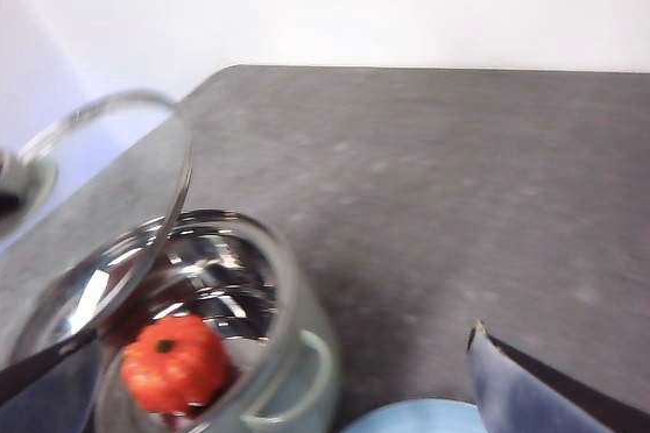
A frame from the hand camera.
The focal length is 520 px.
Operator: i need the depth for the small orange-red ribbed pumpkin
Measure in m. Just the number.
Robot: 0.396
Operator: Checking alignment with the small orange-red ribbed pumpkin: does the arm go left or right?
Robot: left
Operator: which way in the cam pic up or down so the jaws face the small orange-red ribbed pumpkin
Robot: down
